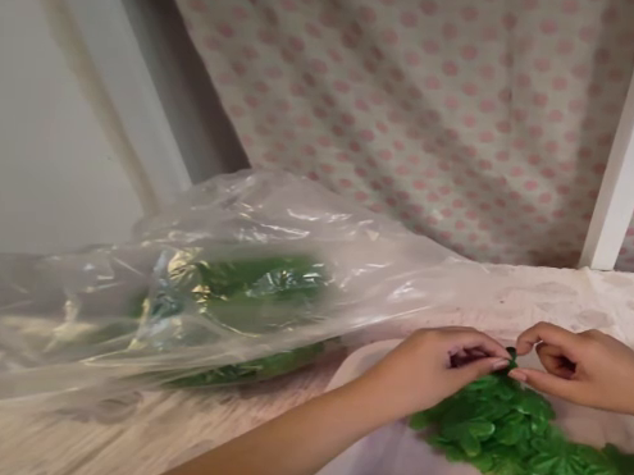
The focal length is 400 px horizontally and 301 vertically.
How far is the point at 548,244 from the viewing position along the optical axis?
2.510 ft

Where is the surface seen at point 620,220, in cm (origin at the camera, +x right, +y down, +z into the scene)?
(49.3, -5.7, 57.3)

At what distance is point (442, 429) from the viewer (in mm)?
291

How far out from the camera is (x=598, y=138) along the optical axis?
0.619 meters

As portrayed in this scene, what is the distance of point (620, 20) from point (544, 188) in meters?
0.332

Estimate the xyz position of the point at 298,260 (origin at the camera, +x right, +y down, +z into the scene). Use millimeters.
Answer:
(-13, 27, 376)

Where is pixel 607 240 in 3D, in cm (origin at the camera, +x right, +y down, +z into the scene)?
(48.9, -1.1, 59.6)

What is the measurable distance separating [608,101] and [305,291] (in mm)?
646

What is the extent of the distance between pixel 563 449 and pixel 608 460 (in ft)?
0.130

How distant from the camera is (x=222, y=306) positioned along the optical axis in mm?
348

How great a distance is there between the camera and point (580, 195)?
2.181 ft

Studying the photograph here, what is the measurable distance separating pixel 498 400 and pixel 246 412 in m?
0.237

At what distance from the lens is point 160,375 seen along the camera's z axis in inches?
15.16

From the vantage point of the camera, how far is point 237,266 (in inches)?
14.60

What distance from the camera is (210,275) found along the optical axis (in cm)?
37.0

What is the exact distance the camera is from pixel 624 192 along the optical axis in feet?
1.806

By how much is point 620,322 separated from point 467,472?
0.342m
